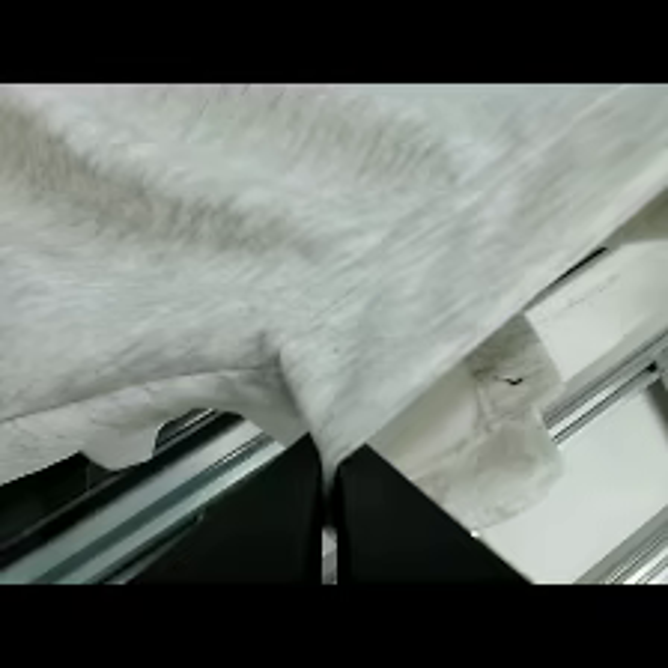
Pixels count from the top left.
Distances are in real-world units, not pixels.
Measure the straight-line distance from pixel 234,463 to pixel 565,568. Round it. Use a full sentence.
Pixel 234,463 and pixel 565,568 are 10 inches apart.
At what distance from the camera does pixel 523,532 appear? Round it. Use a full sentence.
The z-distance from the camera to pixel 523,532 is 20 inches.
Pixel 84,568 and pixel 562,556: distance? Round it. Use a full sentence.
Going straight from pixel 84,568 to pixel 562,556 covers 13 inches.
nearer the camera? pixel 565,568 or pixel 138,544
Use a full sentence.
Between pixel 565,568 and pixel 138,544, the one that comes first in depth is pixel 138,544.
